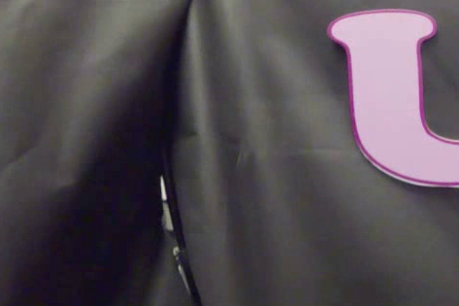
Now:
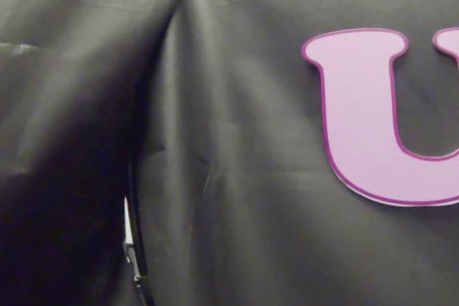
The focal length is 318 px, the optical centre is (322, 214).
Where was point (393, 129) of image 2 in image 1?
[419, 112]
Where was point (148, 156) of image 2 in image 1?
[181, 141]
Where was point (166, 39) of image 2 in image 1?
[188, 23]
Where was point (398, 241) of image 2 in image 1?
[420, 220]
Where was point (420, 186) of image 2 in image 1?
[444, 167]
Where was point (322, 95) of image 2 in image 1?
[349, 75]
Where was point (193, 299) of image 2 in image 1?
[229, 271]
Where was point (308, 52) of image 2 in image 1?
[333, 32]
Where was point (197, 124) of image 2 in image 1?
[227, 108]
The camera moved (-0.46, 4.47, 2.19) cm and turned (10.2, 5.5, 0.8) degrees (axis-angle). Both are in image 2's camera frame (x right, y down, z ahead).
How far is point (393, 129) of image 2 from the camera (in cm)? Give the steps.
In image 1: (419, 112)
Lens distortion: too large to triangulate
Depth ~ 40.2 cm
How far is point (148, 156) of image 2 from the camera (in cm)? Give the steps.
In image 1: (181, 141)
Lens distortion: too large to triangulate
Depth ~ 34.7 cm
